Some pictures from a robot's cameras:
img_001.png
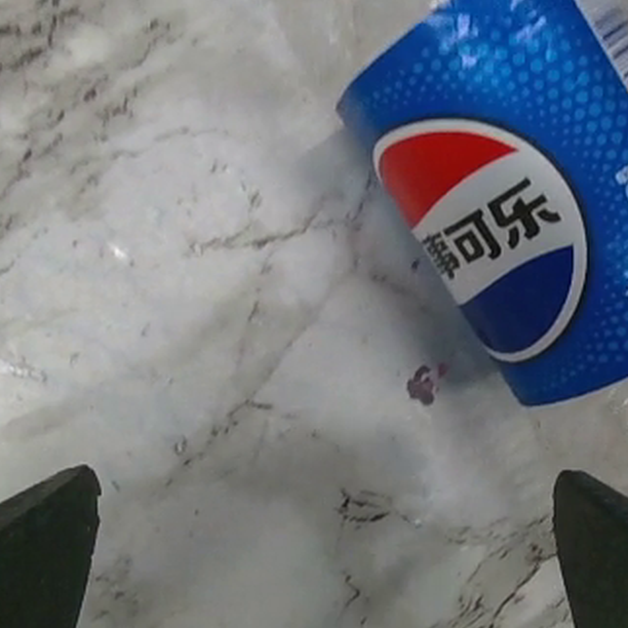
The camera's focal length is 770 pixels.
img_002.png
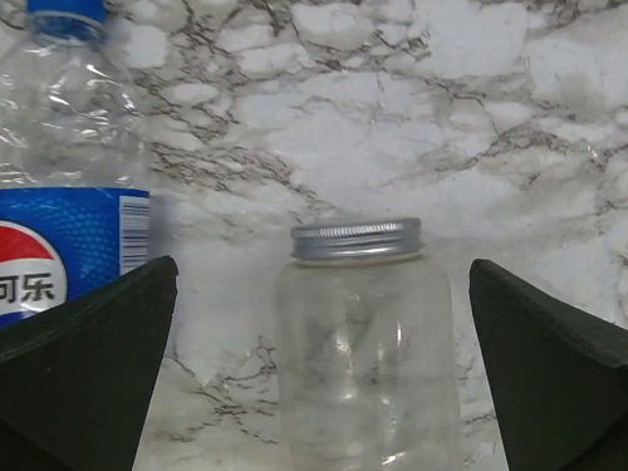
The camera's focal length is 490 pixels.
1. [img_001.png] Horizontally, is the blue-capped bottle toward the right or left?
right
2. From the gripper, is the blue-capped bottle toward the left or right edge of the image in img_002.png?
left
